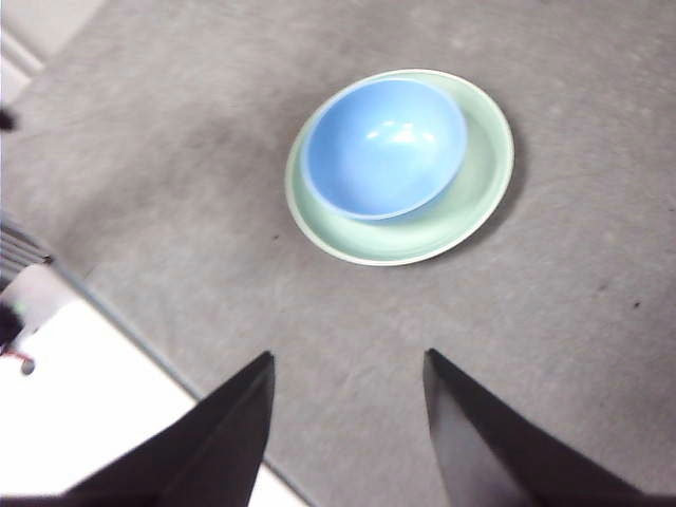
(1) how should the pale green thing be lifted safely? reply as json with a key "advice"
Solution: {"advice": "take off the blue item resting on it first, then grip the rim gently and keep it level"}
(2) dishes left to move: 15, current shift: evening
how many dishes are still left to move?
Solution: there are 15 dishes left to move.
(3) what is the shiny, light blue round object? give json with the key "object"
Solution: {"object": "bowl"}
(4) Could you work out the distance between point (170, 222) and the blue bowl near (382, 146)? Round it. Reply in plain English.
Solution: About 0.23 m.
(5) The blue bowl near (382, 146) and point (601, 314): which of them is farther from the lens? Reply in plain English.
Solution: The blue bowl near (382, 146) is the more distant one.
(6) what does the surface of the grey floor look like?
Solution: mottled with dark specks
